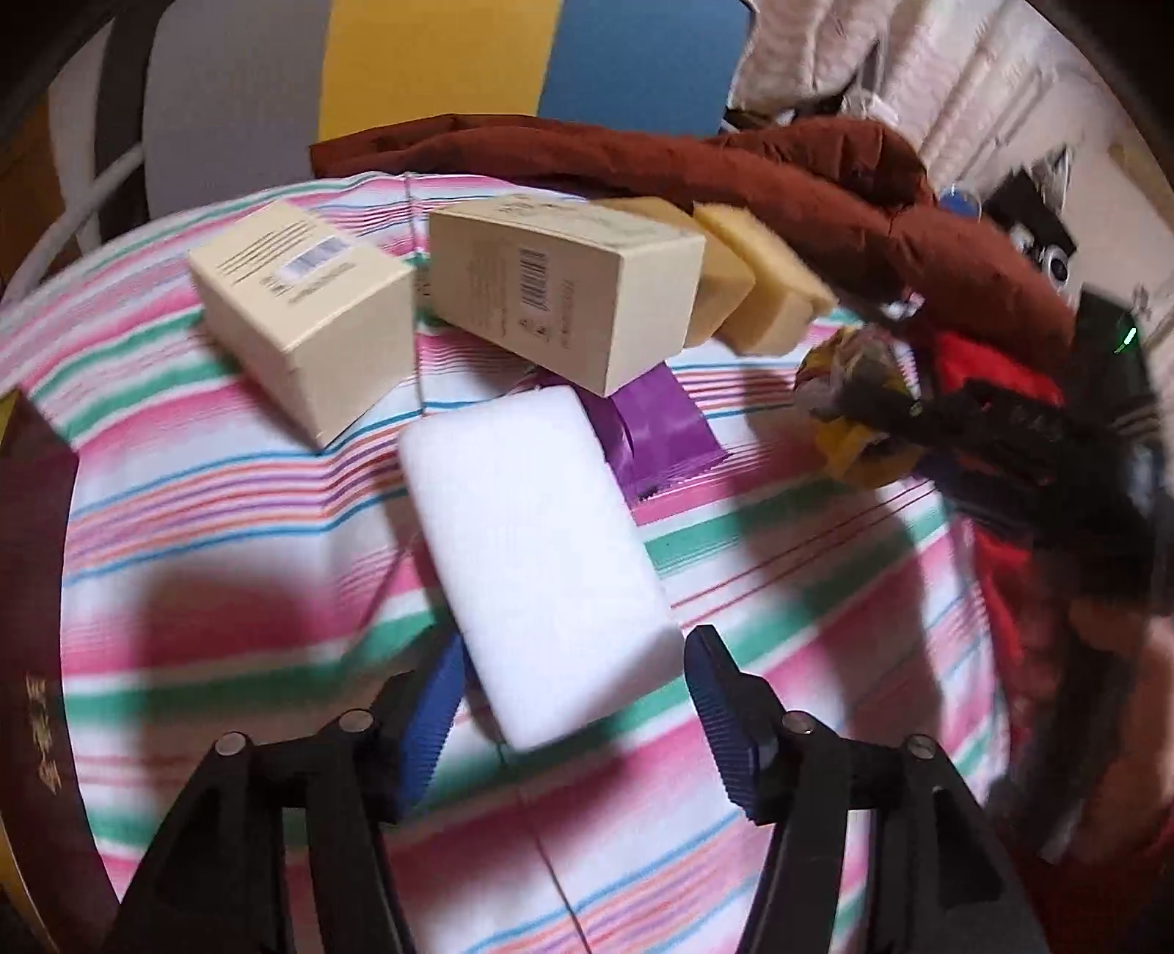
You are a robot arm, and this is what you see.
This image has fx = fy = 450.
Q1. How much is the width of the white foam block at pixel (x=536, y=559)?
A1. 5.6 cm.

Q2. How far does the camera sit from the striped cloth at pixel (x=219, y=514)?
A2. 12.2 cm.

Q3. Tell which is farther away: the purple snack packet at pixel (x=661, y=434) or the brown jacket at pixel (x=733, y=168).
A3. The brown jacket.

